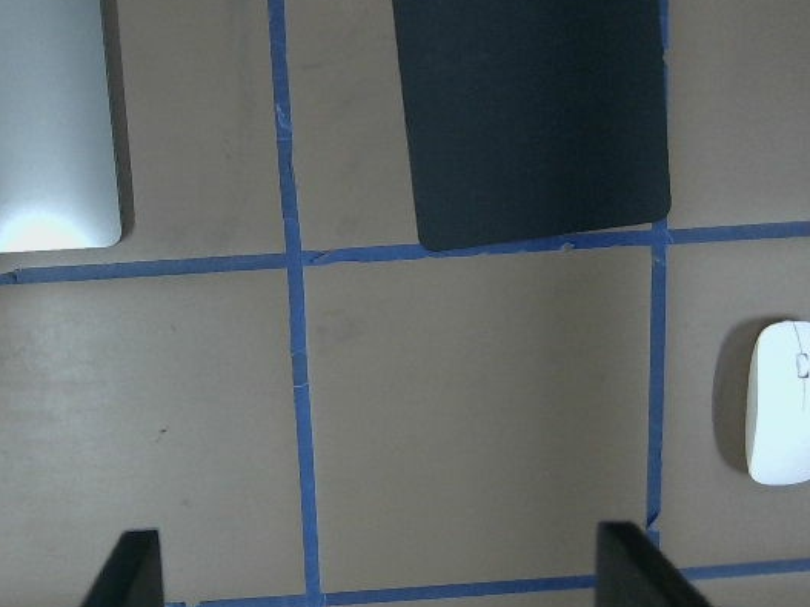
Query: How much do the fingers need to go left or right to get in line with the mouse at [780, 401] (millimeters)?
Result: Right: 288 mm.
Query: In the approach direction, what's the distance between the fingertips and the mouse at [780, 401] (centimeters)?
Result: ~30.5 cm.
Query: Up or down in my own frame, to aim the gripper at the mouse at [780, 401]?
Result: Down.
